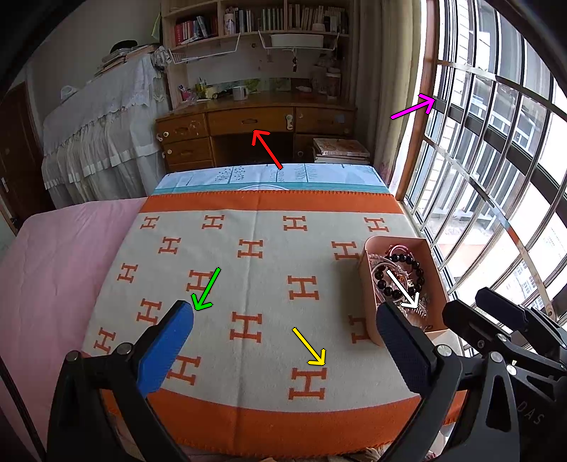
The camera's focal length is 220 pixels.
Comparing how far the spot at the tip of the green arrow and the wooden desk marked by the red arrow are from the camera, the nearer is the spot at the tip of the green arrow.
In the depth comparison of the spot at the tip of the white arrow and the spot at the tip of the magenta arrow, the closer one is the spot at the tip of the white arrow.
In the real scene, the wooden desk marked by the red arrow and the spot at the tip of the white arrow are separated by 115.2 cm, point to point.
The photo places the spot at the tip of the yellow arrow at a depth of 25.5 cm.
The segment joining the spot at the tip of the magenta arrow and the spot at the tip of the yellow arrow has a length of 105.9 cm.
